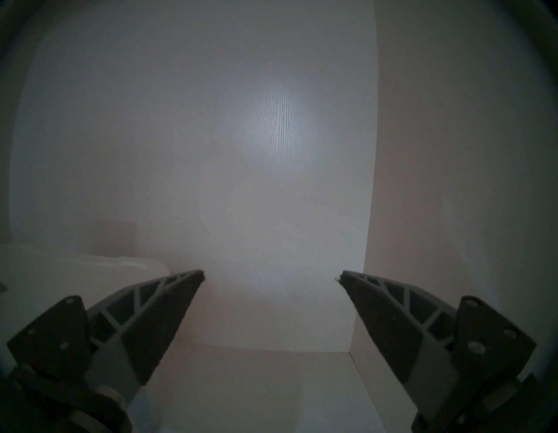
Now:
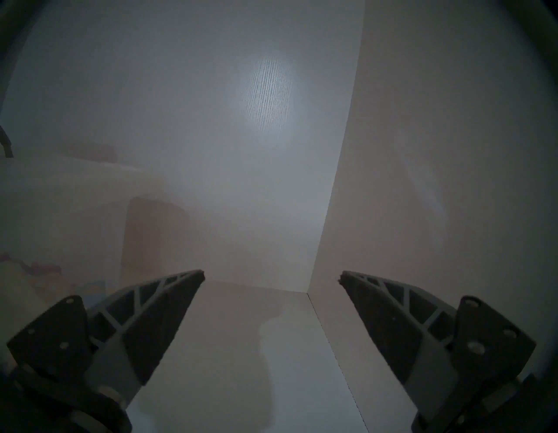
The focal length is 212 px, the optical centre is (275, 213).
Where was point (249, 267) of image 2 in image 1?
[285, 333]
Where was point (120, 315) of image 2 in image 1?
on the gripper
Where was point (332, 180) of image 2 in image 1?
[365, 232]
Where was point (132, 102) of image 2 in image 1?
[146, 176]
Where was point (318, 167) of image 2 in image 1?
[348, 220]
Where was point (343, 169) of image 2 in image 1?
[377, 224]
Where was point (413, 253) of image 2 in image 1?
hidden
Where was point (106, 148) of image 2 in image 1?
[125, 224]
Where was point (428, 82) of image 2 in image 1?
[478, 146]
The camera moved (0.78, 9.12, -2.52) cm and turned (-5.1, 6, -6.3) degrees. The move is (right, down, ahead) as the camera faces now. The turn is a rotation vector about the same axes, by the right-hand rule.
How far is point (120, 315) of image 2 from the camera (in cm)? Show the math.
Match in image 1: it moves with the camera, so can't triangulate
Depth ≈ 6.6 cm
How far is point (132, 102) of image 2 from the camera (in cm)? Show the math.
Match in image 1: (146, 176)
Lens distortion: too large to triangulate
Depth ≈ 39.5 cm
